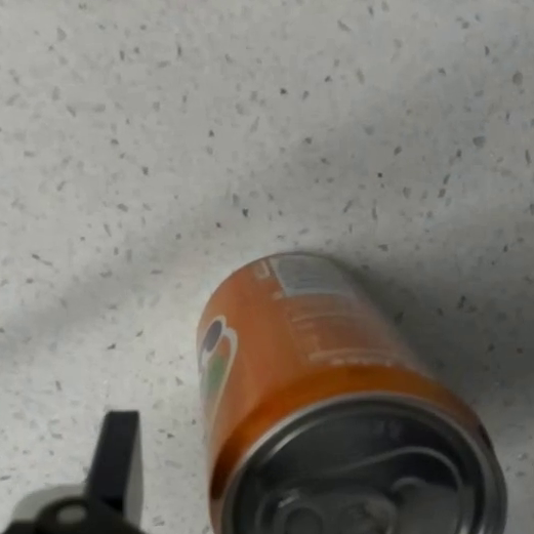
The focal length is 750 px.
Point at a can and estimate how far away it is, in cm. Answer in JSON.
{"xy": [357, 484], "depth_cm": 14.0}
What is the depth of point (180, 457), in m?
0.249
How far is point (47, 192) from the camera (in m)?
0.217
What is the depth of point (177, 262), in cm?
22.6
